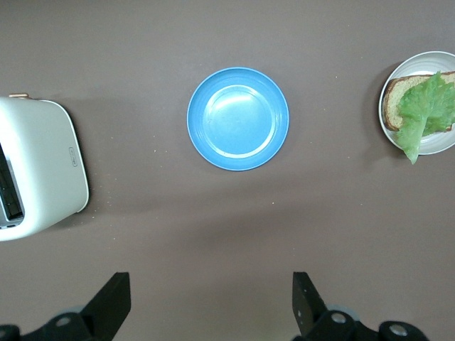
Distance from the fingertips to the toaster: 40 centimetres.
The blue plate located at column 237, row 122 is positioned to the gripper's right.
The along-axis distance from the fingertips to the blue plate works out to 40 centimetres.
